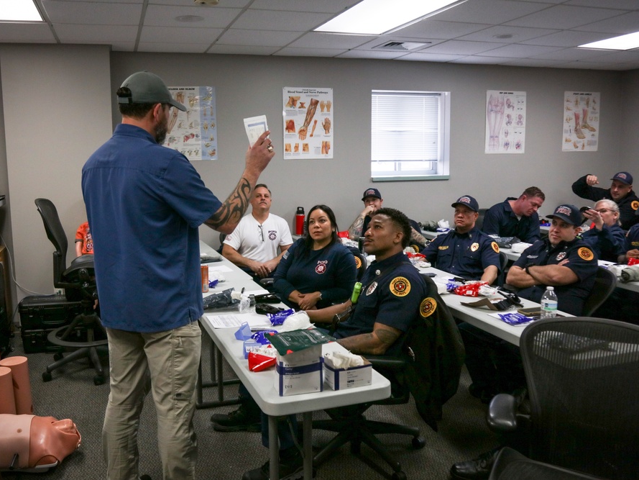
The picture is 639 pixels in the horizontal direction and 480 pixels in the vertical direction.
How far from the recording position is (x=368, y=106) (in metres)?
5.89

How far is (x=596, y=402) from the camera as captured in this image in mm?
1731

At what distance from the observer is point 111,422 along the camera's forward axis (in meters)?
1.97

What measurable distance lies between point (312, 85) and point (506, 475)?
465 centimetres

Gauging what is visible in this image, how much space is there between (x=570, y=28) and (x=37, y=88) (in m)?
4.45

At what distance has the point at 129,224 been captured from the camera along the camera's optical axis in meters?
1.74

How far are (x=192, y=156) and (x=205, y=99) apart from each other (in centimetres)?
56

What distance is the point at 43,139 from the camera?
4662 millimetres

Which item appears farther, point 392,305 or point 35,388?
point 35,388

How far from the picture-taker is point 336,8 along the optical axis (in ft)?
12.1

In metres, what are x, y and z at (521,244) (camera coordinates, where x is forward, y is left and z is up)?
(4.75, -1.76, -0.04)

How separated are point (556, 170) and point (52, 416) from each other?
611 centimetres

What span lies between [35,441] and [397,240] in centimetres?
188

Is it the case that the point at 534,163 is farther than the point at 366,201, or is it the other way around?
the point at 534,163

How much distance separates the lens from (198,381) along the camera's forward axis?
3002mm

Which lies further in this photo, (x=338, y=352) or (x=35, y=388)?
(x=35, y=388)

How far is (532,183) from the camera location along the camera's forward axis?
6733 millimetres

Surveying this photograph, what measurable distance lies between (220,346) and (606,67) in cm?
635

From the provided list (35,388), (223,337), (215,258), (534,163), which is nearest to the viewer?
(223,337)

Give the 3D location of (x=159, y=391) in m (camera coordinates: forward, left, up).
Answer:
(1.86, 0.54, -0.52)

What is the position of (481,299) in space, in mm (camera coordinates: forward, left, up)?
(2904, -866, -314)

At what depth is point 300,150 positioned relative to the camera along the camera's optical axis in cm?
570

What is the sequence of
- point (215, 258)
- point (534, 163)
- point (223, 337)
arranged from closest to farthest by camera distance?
1. point (223, 337)
2. point (215, 258)
3. point (534, 163)
